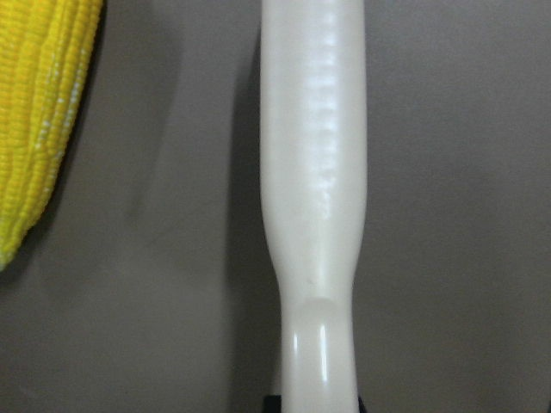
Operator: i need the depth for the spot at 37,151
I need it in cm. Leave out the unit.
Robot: 20.9
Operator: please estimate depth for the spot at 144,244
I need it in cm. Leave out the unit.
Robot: 23.9
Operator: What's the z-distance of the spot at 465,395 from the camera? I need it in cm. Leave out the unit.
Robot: 22.7
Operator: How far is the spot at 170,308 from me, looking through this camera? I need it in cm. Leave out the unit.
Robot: 23.9
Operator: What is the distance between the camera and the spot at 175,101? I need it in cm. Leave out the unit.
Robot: 23.4
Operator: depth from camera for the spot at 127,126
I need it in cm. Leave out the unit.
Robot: 23.7
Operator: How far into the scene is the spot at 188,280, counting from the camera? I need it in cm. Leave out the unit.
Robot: 23.7
